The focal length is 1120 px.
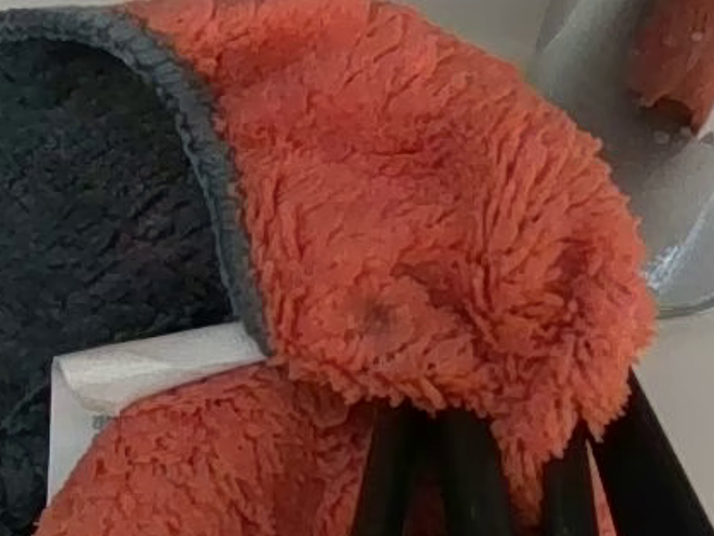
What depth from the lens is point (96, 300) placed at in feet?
0.510

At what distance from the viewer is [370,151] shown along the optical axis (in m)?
0.137

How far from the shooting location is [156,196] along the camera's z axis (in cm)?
15.2

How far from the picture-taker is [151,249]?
0.152 metres

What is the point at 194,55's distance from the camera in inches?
5.77

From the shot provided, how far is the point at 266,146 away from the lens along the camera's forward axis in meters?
0.138

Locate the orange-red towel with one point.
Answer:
(264, 509)

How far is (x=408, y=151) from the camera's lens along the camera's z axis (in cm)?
13.5
